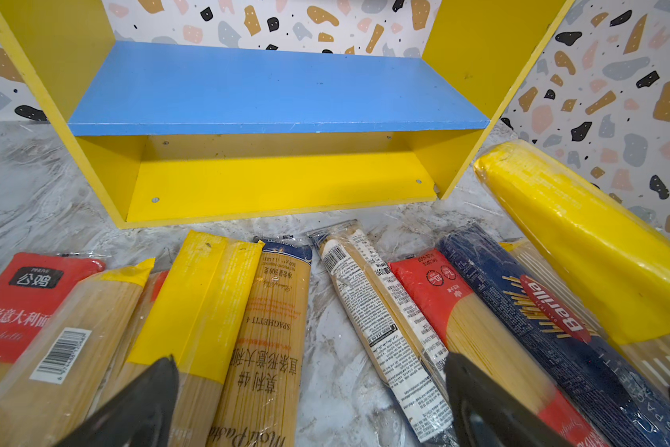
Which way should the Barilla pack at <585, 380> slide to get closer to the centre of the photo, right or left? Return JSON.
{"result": "left"}

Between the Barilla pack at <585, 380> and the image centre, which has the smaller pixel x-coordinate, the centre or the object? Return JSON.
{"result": "the centre"}

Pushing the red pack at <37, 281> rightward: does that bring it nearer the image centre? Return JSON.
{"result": "yes"}

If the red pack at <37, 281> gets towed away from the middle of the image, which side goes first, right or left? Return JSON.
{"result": "left"}

